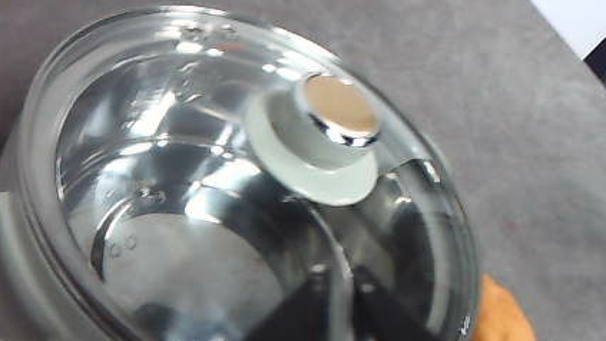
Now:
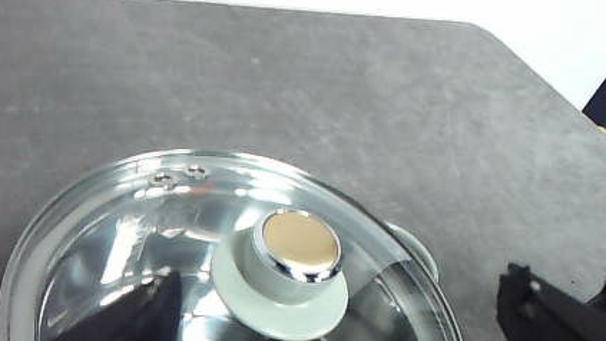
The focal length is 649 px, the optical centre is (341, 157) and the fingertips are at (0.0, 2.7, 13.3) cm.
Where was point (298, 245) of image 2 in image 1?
[337, 108]
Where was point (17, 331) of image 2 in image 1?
[40, 151]
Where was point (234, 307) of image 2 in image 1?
[267, 159]
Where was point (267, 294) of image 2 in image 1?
[300, 154]
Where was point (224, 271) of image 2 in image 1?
[257, 127]
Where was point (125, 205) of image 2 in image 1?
[153, 53]
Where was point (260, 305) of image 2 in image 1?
[292, 164]
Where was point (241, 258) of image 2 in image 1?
[276, 116]
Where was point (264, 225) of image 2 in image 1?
[305, 83]
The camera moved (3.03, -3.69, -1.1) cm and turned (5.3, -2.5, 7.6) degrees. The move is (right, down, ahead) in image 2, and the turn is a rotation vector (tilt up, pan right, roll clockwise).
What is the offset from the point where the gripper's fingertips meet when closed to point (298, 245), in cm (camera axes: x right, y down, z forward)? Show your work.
Same point in image 1: (337, 108)
Lens distortion: small
With the camera's turn undone = (337, 108) rotated by (-5.3, 2.5, -7.6) degrees = (363, 167)
Parallax in y = 167 - 245 = -78 px
Pixels from centre = 167 - 157 = 10 px
Depth = (focal length · move down - pixels from centre · move ahead) / parallax = (649 · (-3.69) - 10 · (-1.1)) / (-78) = (-2394.81 - (-11)) / (-78) = -2383.81 / (-78) = 30.6 cm
Right of the camera = (x - centre x) · depth / focal length = (298 - 341) · 30.6 / 649 = -2.0 cm
Down from the camera = (y - centre y) · depth / focal length = (245 - 157) · 30.6 / 649 = 4.1 cm
From the fingertips = (right, down, depth) - fingertips = (-2.0, 4.1, 30.6) - (0.0, 2.7, 13.3) = (-2.0, 1.4, 17.3) cm
Would the fingertips close on that exact spot? no
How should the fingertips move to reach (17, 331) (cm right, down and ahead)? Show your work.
Same point in image 1: (40, 151)
Lens distortion: small
With the camera's turn undone = (40, 151) rotated by (-5.3, 2.5, -7.6) degrees = (78, 248)
Parallax in y = 248 - 331 = -83 px
Pixels from centre = 248 - 157 = 91 px
Depth = (focal length · move down - pixels from centre · move ahead) / parallax = (649 · (-3.69) - 91 · (-1.1)) / (-83) = (-2394.81 - (-100.1)) / (-83) = -2294.71 / (-83) = 27.6 cm
Right of the camera = (x - centre x) · depth / focal length = (17 - 341) · 27.6 / 649 = -13.8 cm
Down from the camera = (y - centre y) · depth / focal length = (331 - 157) · 27.6 / 649 = 7.4 cm
From the fingertips = (right, down, depth) - fingertips = (-13.8, 7.4, 27.6) - (0.0, 2.7, 13.3) = (-13.8, 4.7, 14.3) cm
Would the fingertips close on that exact spot? no
